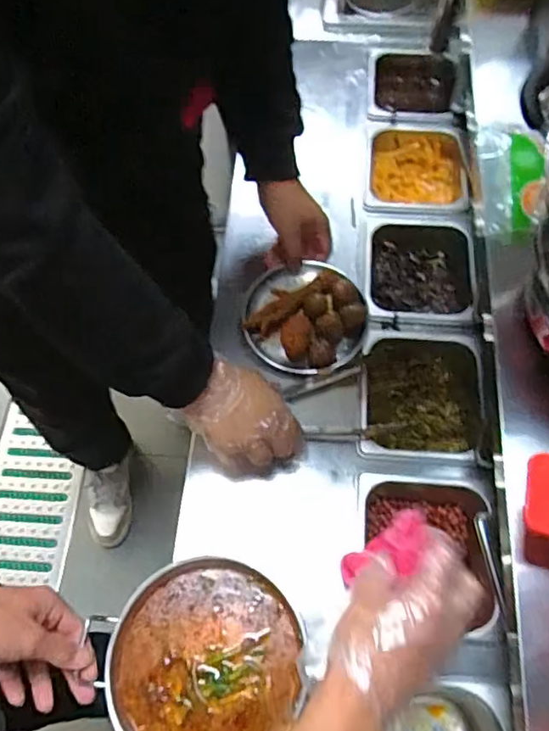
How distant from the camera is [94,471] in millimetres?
1356

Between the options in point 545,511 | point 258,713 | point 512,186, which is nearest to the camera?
point 545,511

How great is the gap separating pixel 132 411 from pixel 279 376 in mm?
715

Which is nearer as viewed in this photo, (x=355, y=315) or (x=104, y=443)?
(x=355, y=315)

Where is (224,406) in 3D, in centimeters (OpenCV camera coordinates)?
(-5.1, 4.2, 58.7)

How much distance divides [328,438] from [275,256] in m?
0.261

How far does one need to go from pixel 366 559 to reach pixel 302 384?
27.7 centimetres

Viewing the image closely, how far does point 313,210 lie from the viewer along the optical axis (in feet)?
2.476

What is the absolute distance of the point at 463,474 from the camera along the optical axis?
0.651m

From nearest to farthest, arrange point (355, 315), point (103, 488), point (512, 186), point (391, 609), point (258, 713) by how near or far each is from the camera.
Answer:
point (391, 609)
point (258, 713)
point (512, 186)
point (355, 315)
point (103, 488)

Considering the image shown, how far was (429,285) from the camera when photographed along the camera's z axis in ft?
2.728

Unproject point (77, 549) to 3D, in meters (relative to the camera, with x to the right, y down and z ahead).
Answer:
(-0.457, 0.429, 1.333)

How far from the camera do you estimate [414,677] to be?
1.317 feet

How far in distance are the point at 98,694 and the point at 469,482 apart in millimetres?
436

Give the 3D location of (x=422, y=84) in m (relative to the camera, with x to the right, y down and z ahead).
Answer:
(0.261, -0.498, 1.004)

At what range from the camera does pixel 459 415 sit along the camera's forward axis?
28.88 inches

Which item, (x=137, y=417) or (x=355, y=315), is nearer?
(x=355, y=315)

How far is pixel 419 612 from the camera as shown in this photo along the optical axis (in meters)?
0.414

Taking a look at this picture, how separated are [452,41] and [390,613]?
37.26 inches

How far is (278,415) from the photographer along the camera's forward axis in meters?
0.617

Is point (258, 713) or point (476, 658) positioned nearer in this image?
point (258, 713)

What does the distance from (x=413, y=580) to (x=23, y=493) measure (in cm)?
122.9

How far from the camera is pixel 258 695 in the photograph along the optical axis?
52.5 cm
